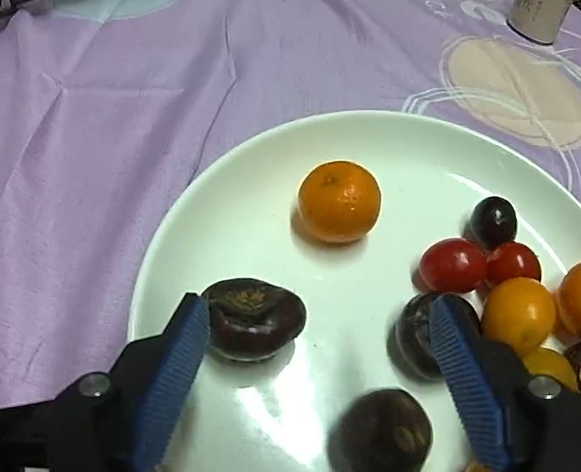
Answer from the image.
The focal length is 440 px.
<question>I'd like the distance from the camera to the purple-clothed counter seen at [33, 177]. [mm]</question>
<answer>231 millimeters</answer>
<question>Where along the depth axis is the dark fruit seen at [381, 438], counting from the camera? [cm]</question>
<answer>14.7 centimeters</answer>
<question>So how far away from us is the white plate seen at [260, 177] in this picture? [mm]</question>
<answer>223 millimeters</answer>
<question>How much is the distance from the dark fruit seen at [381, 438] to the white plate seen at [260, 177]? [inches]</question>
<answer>5.4 inches</answer>
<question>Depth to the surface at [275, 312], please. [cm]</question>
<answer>16.8 centimeters</answer>
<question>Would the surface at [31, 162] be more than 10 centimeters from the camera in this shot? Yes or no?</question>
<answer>yes</answer>
